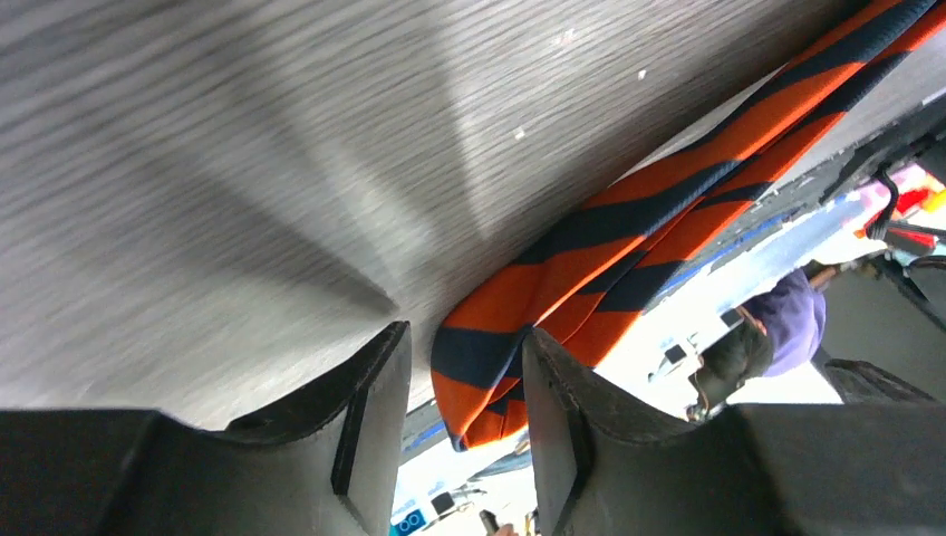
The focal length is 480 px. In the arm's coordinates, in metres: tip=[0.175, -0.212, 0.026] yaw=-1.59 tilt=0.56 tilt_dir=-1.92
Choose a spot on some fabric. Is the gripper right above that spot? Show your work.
Fabric: pixel (576, 287)
Going straight down, the gripper lands at: (440, 290)
Offset right in the image ≈ 0.031 m
Offset up in the image ≈ 0.017 m
Image right, in the arm's axes = (cos(yaw), sin(yaw)) = (cos(-1.59), sin(-1.59)) = (-0.019, -1.000)
Image up, in the arm's axes = (-sin(yaw), cos(yaw)) = (1.000, -0.019)
Move = offset right * image right + offset up * image up = 0.031 * (-0.019, -1.000) + 0.017 * (1.000, -0.019) = (0.016, -0.031) m
Target = tip + move = (0.175, -0.212) + (0.016, -0.031) = (0.191, -0.243) m
Length of the move = sqrt(0.016^2 + (-0.031)^2) = 0.035 m
Lined up (within 0.02 m)? 0.035 >= 0.02, so no
